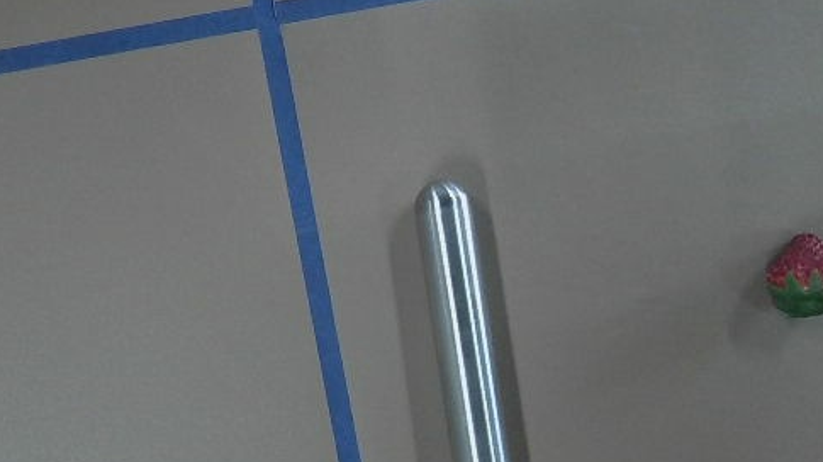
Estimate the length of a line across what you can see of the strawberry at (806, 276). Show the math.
True span ≈ 3.5 cm
Endpoints: (792, 239), (821, 313)
Span in pixels = √((821 - 792)² + (313 - 239)²) = 79 px
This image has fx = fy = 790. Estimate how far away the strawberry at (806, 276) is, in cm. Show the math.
Depth = focal length × true span / span in pixels = 790 × 3.5 / 79 = 35.0 cm
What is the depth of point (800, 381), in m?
0.360
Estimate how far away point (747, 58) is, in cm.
34.8
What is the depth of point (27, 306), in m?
0.342
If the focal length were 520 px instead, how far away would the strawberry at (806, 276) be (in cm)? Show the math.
Depth = focal length × true span / span in pixels = 520 × 3.5 / 79 = 23.0 cm
